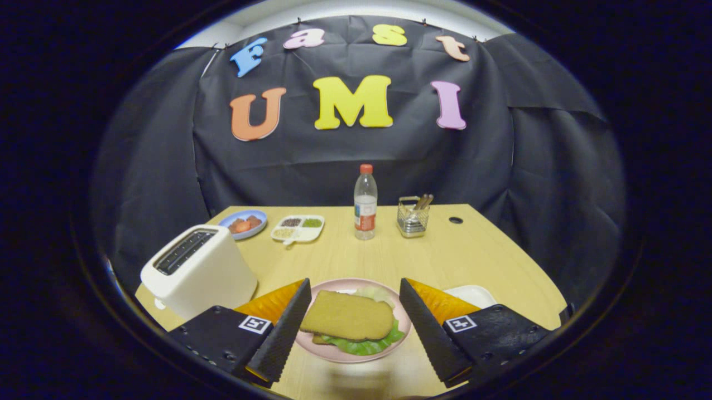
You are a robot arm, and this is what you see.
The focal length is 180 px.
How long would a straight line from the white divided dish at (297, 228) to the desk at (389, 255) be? 12 in.
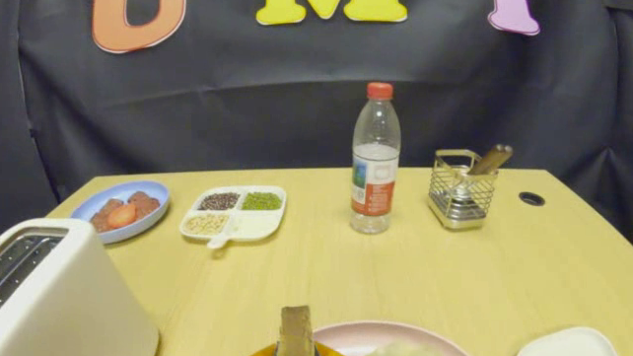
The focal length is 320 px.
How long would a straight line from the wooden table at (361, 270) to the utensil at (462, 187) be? 8 in.
